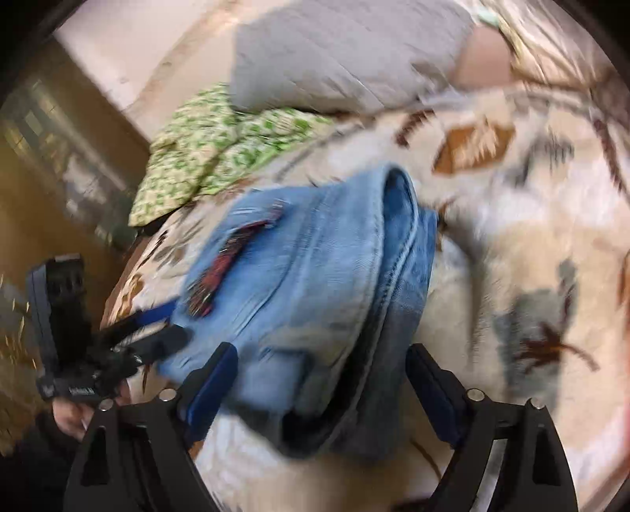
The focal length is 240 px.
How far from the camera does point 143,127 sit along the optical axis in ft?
2.805

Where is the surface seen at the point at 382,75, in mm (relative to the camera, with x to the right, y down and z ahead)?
(102, -328, 279)

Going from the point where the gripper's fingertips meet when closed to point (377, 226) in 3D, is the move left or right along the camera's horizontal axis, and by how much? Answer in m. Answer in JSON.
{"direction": "right", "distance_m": 0.031}

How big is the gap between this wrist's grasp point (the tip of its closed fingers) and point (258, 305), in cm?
4.5

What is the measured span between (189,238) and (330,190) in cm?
37.3

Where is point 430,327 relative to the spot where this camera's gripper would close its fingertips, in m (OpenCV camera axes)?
(0.075, -0.003, 0.020)

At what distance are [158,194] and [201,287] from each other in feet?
1.954

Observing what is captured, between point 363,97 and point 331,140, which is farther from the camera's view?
point 331,140

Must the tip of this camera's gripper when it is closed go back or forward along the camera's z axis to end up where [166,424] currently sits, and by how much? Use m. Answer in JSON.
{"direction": "back", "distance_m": 0.078}

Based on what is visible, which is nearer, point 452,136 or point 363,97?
point 452,136

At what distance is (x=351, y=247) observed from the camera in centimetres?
13.3

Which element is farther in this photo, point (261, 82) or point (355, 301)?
point (261, 82)

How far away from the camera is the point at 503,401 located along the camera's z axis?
90mm

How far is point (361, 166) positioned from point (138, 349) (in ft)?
1.031

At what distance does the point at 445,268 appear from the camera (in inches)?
6.55

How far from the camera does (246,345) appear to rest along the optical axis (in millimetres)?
129

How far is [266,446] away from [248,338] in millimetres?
94

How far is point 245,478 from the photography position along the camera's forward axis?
0.456ft

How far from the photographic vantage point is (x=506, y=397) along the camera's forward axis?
8.9 centimetres

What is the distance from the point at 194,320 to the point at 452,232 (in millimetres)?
211

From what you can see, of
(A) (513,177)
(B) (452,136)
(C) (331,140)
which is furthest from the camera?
(C) (331,140)

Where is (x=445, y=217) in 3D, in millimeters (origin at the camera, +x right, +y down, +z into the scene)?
(103, -49, 174)

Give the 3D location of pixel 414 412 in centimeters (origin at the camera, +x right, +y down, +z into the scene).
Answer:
(5.7, 8.1, 12.1)

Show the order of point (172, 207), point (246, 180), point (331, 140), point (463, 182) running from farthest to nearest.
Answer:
point (172, 207)
point (246, 180)
point (331, 140)
point (463, 182)

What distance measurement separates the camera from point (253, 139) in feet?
1.573

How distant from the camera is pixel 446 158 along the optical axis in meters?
0.230

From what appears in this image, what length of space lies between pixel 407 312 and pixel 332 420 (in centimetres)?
6.8
